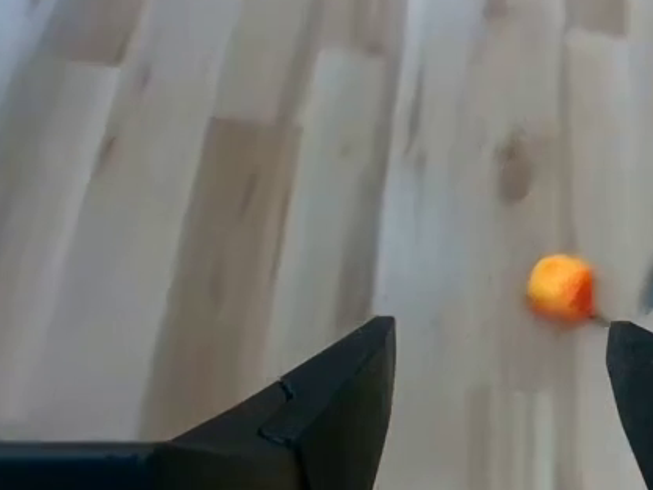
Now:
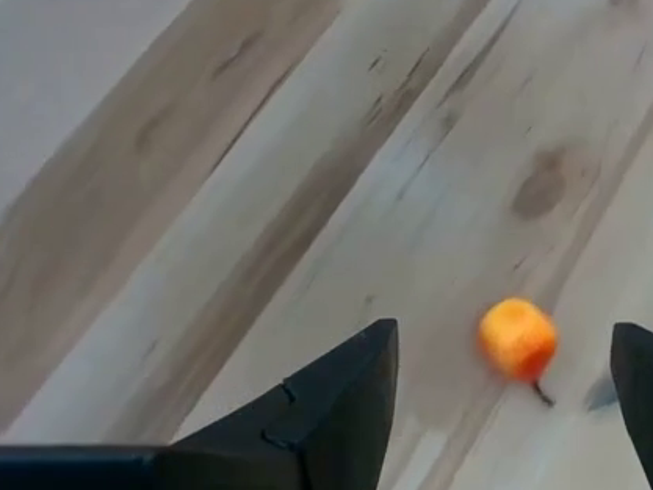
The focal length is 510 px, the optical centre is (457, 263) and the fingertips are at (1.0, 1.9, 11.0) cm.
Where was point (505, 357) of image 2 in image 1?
[559, 304]
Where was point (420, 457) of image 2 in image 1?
[539, 421]
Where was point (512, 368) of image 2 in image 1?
[570, 309]
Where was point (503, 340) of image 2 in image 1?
[551, 292]
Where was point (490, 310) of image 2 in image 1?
[531, 275]
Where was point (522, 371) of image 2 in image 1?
[578, 308]
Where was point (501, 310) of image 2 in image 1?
[539, 271]
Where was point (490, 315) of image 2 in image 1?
[532, 278]
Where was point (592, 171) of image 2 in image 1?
[545, 144]
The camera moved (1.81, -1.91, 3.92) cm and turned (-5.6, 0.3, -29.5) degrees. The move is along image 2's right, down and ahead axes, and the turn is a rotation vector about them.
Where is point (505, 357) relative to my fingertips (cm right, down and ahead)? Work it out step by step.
In image 1: (559, 304)
Lens distortion: small
Without the rotation = (559, 304) rotated by (5.6, -0.3, 29.5) degrees = (535, 300)
Parallax in y = 300 - 357 = -57 px
Pixels from centre = 300 - 263 = 37 px
Depth = (focal length * move down - pixels from centre * move ahead) / parallax = (510 * (-1.91) - 37 * 3.92) / (-57) = (-974.1 - 145.04) / (-57) = -1119.14 / (-57) = 19.6 cm
Right of the camera = (x - centre x) * depth / focal length = (505 - 457) * 19.6 / 510 = 1.8 cm
Down from the camera = (y - centre y) * depth / focal length = (357 - 263) * 19.6 / 510 = 3.6 cm
Offset = (right, down, depth) - fingertips = (1.8, 3.6, 19.6) - (1.0, 1.9, 11.0) = (0.8, 1.7, 8.6) cm
Between the fingers? no
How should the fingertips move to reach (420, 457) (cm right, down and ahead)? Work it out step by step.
In image 1: (539, 421)
Lens distortion: small
Without the rotation = (539, 421) rotated by (5.6, -0.3, 29.5) degrees = (461, 388)
Parallax in y = 388 - 457 = -69 px
Pixels from centre = 388 - 263 = 125 px
Depth = (focal length * move down - pixels from centre * move ahead) / parallax = (510 * (-1.91) - 125 * 3.92) / (-69) = (-974.1 - 490) / (-69) = -1464.1 / (-69) = 21.2 cm
Right of the camera = (x - centre x) * depth / focal length = (420 - 457) * 21.2 / 510 = -1.5 cm
Down from the camera = (y - centre y) * depth / focal length = (457 - 263) * 21.2 / 510 = 8.1 cm
Offset = (right, down, depth) - fingertips = (-1.5, 8.1, 21.2) - (1.0, 1.9, 11.0) = (-2.5, 6.2, 10.2) cm
Between the fingers? no
